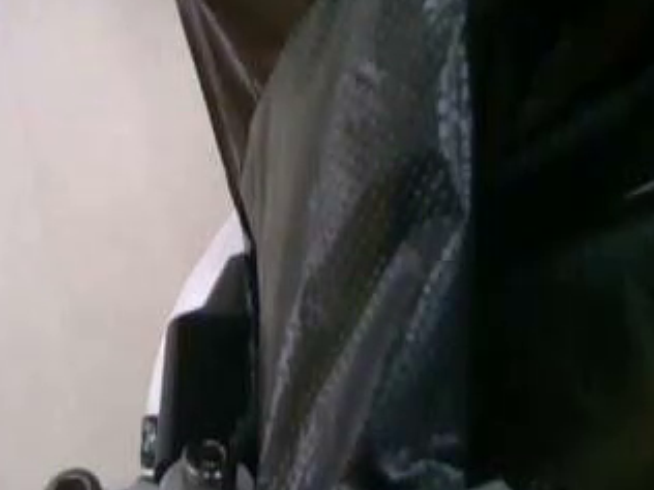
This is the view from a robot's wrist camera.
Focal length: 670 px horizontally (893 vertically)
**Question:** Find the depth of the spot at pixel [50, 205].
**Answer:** Close to 397 millimetres.

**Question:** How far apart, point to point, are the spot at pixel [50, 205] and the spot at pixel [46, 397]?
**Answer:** 124 millimetres

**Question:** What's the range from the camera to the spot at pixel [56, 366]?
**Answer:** 450 millimetres.

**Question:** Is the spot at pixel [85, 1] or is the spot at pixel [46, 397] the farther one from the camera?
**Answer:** The spot at pixel [46, 397] sits farther back.

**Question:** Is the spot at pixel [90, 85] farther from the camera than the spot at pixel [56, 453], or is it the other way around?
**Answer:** The spot at pixel [56, 453] is further.

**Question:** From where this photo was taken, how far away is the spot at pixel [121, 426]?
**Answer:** Maybe 495 millimetres.

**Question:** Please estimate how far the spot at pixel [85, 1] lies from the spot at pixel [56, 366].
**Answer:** I'd say 200 millimetres.

